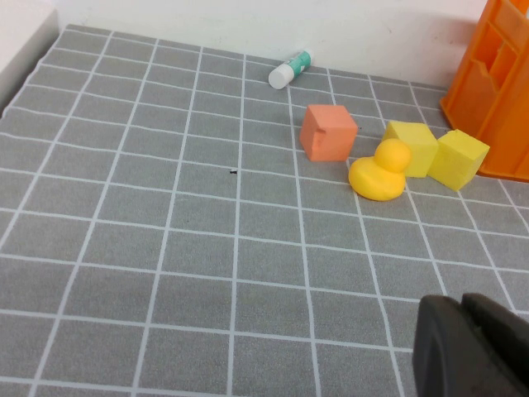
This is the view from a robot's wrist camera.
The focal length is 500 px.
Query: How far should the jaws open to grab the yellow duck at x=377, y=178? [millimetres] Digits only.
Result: 43
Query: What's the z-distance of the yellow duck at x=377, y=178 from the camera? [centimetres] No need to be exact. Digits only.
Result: 42
